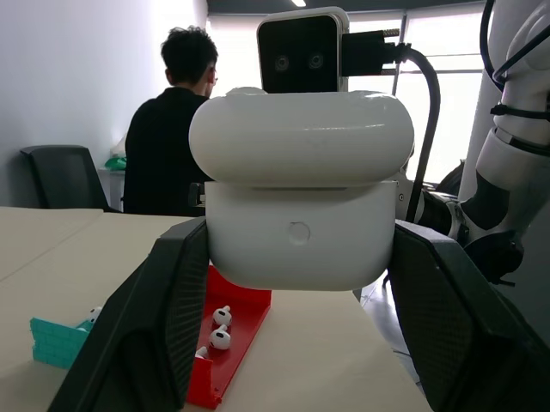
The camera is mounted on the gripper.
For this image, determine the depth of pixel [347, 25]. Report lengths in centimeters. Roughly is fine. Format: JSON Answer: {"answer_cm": 17}
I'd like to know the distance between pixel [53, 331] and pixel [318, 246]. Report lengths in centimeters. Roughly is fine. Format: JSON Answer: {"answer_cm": 26}
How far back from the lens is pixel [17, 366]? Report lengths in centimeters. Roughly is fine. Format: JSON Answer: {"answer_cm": 25}
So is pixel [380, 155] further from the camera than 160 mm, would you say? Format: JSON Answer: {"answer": false}
